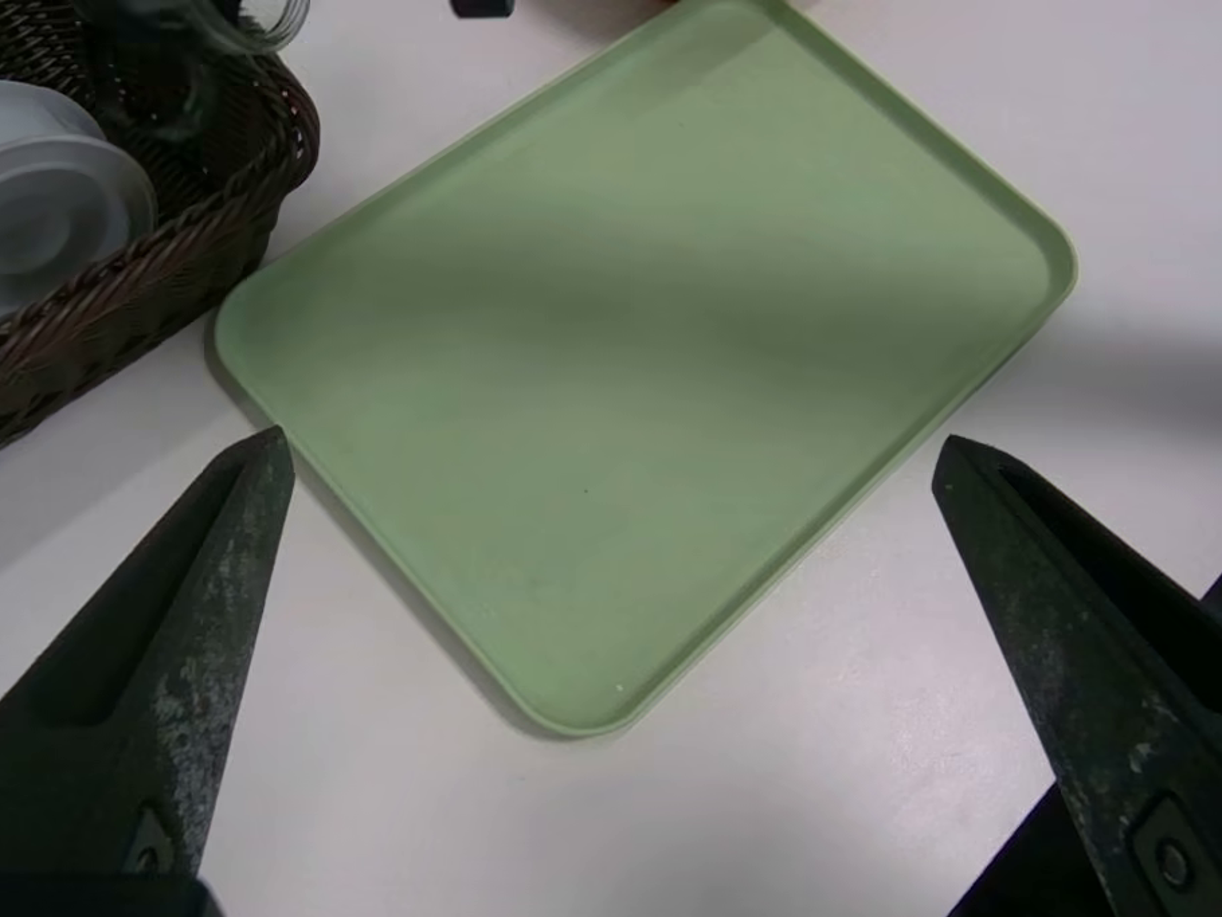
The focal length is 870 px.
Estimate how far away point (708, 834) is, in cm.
34.9
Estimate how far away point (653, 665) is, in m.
0.370
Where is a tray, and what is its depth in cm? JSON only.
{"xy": [615, 347], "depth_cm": 42.3}
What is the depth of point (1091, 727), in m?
0.089
